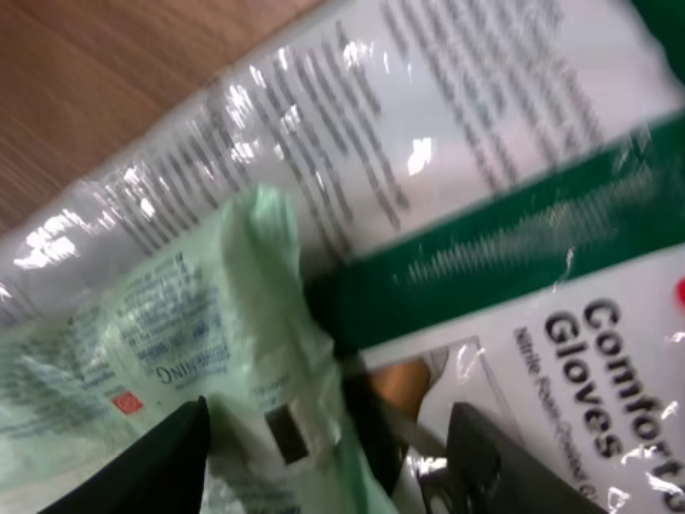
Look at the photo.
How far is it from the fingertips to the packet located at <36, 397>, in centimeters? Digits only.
7.7

